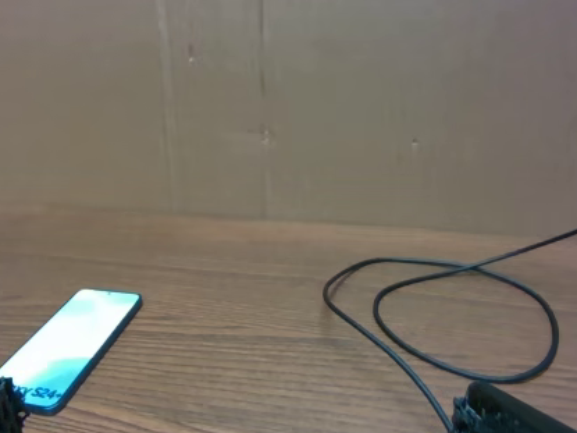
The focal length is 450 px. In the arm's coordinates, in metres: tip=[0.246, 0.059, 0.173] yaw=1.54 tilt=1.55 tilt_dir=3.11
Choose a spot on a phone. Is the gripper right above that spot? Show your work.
Phone: at (47, 369)
Spot straight below the gripper: below the image
Offset right in the image ~ -0.171 m
Offset up in the image ~ 0.216 m
Image right, in the arm's axes = (cos(yaw), sin(yaw)) = (cos(1.54), sin(1.54)) = (0.031, 1.000)
Image up, in the arm's axes = (-sin(yaw), cos(yaw)) = (-1.000, 0.031)
Move = offset right * image right + offset up * image up = -0.171 * (0.031, 1.000) + 0.216 * (-1.000, 0.031) = (-0.221, -0.164) m
New position = tip + move = (0.246, 0.059) + (-0.221, -0.164) = (0.025, -0.105) m
Length of the move = sqrt((-0.221)**2 + (-0.164)**2) = 0.275 m
Lined up (within 0.02 m)? 0.275 >= 0.02, so no
